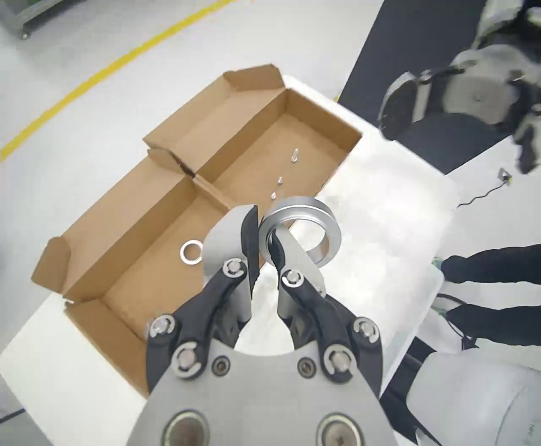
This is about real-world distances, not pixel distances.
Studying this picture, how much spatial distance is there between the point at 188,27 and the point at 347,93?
1563 millimetres

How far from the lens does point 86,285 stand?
352 millimetres

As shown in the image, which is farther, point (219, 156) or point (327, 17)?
point (327, 17)

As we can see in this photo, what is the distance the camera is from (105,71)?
1.43 metres

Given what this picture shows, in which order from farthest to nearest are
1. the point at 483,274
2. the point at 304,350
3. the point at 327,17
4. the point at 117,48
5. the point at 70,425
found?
the point at 327,17 → the point at 117,48 → the point at 483,274 → the point at 70,425 → the point at 304,350

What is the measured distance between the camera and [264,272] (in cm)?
41.5

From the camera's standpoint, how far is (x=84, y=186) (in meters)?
1.19

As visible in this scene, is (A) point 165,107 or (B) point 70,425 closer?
(B) point 70,425

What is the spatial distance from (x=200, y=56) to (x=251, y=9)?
80.0 cm

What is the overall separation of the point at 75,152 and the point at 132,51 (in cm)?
97.2

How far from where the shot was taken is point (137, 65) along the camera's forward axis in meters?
1.47

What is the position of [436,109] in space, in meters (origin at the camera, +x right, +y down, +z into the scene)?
(0.177, -0.119, 0.193)

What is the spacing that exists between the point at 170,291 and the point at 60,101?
1.90m

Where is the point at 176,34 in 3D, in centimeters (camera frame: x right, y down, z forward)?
(-73.0, -160.8, 159.1)

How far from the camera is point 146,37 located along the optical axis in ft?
5.12

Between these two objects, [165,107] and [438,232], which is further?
[165,107]

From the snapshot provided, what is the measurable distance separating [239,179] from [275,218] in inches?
14.99

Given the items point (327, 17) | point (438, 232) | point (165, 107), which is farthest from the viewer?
point (327, 17)

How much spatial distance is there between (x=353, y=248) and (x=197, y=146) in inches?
16.56

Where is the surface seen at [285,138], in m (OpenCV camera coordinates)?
(0.056, -0.222, 0.511)

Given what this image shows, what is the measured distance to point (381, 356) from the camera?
0.217ft

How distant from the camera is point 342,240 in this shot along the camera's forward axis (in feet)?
1.45

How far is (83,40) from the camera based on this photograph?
1.50m
